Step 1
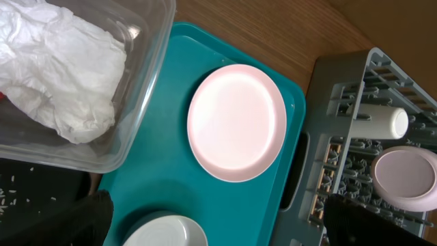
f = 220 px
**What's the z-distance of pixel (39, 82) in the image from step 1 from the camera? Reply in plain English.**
0.223 m from the camera.

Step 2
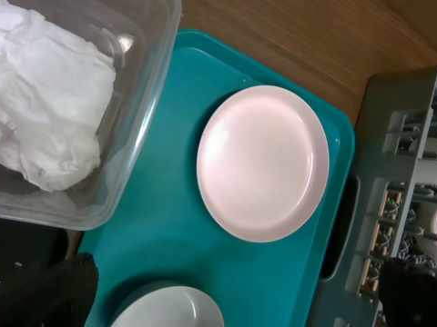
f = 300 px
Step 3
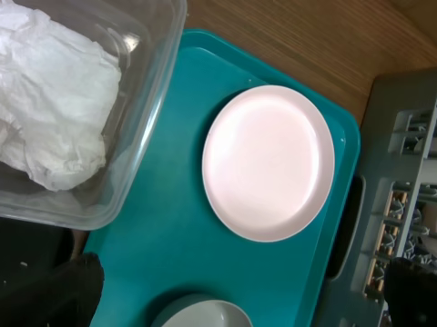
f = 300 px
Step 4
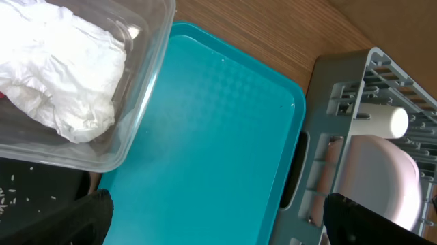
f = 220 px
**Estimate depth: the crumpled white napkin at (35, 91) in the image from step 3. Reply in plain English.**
Maybe 0.245 m.

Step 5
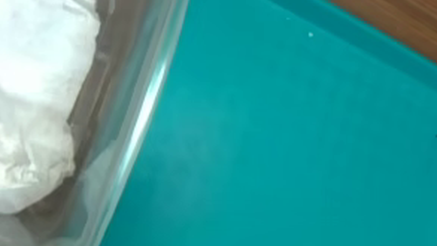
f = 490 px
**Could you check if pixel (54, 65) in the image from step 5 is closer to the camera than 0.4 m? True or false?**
true

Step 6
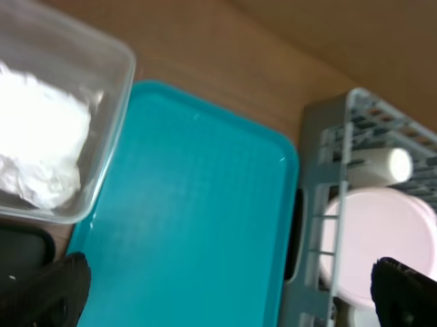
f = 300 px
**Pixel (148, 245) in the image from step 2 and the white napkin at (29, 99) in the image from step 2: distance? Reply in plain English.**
Approximately 0.175 m.

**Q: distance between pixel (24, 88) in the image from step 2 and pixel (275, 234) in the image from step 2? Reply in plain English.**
It comes to 0.298 m.

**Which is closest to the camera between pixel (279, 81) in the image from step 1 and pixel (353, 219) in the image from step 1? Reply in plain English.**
Pixel (353, 219) in the image from step 1 is closer to the camera.

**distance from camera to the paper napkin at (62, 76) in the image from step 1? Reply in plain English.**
Roughly 0.231 m.

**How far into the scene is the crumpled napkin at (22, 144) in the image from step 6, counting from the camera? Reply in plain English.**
Somewhere near 0.310 m.

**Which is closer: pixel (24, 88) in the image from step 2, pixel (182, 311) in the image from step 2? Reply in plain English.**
Pixel (24, 88) in the image from step 2 is in front.

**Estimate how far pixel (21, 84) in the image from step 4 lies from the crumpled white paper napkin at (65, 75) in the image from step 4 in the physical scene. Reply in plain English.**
0.039 m

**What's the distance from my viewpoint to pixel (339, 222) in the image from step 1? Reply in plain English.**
I'd say 0.084 m.

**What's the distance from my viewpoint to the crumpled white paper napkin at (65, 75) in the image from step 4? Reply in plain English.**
0.232 m or so.

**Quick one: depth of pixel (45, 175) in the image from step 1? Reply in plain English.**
Estimated at 0.256 m.

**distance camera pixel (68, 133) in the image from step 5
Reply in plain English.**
0.291 m, roughly.

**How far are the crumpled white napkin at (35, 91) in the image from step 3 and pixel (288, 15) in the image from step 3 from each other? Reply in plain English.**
Around 0.296 m, point to point.

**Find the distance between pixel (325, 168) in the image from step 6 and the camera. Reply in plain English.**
0.461 m, roughly.

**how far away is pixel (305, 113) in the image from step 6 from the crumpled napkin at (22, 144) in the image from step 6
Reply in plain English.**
They're about 0.439 m apart.

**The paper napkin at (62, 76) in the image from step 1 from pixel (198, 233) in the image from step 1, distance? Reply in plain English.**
0.272 m

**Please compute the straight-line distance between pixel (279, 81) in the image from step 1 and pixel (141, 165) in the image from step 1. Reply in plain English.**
Just about 0.271 m.

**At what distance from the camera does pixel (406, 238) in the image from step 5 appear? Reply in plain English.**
About 0.379 m.

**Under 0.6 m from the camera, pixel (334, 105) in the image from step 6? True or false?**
true

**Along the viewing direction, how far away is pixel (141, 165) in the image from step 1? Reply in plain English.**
About 0.308 m.

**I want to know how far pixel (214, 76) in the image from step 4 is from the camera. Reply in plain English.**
0.350 m or so.

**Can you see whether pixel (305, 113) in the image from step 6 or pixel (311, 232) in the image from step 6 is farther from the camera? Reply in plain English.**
Pixel (305, 113) in the image from step 6 is deeper.

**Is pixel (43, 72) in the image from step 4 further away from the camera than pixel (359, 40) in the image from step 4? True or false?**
false

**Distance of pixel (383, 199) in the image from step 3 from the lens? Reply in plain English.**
The camera is 0.368 m from pixel (383, 199) in the image from step 3.

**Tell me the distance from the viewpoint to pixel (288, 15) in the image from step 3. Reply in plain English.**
0.372 m from the camera.

